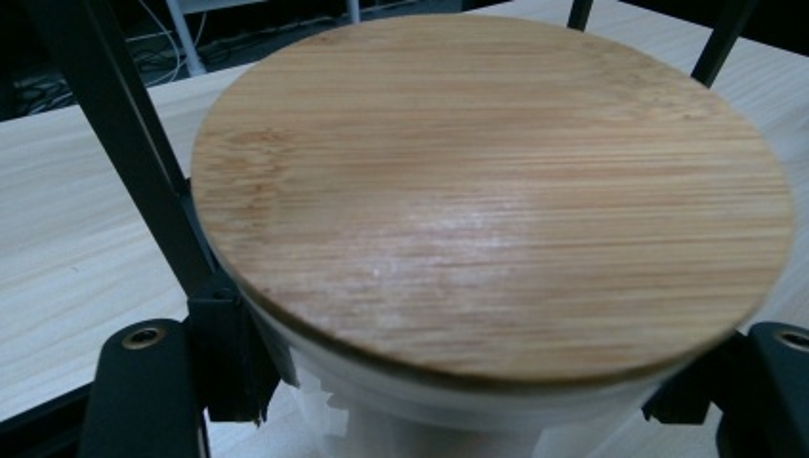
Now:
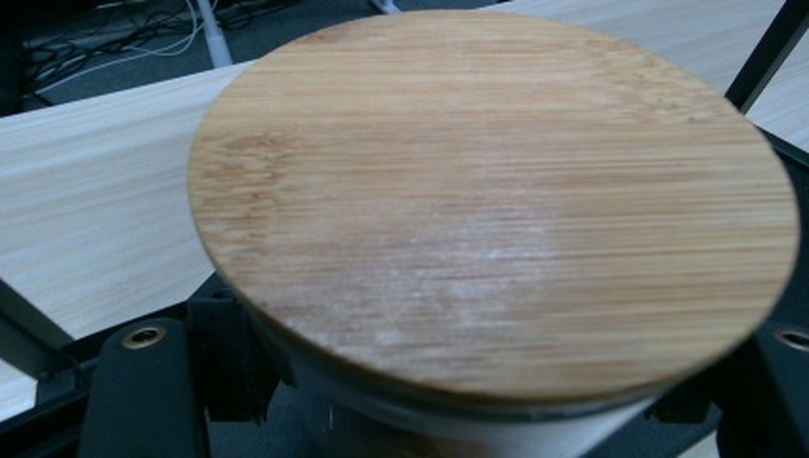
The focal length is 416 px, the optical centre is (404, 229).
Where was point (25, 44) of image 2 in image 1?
[16, 84]
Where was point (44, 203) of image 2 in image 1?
hidden
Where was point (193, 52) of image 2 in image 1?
hidden
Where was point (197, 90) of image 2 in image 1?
[221, 80]
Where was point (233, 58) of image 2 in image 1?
hidden
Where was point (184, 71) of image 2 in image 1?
hidden
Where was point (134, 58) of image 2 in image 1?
hidden
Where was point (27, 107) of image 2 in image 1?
hidden
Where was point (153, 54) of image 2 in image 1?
hidden
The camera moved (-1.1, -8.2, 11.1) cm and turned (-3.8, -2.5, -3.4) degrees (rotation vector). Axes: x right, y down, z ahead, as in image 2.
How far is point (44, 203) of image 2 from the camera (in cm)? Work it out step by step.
In image 1: hidden, so can't triangulate
Depth ≈ 19.2 cm
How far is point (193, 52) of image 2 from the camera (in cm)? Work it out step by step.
In image 1: hidden, so can't triangulate
Depth ≈ 160.8 cm
